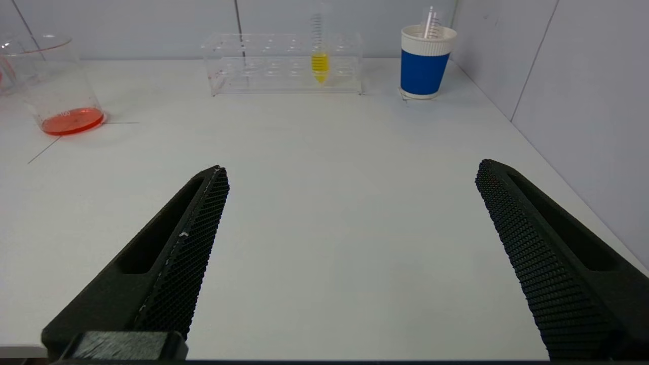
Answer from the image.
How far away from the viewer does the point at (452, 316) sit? 22.8 centimeters
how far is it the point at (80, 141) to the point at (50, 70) 8.4 centimeters
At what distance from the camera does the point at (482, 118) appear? 45.6 centimeters
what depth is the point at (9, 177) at 35.3 centimeters
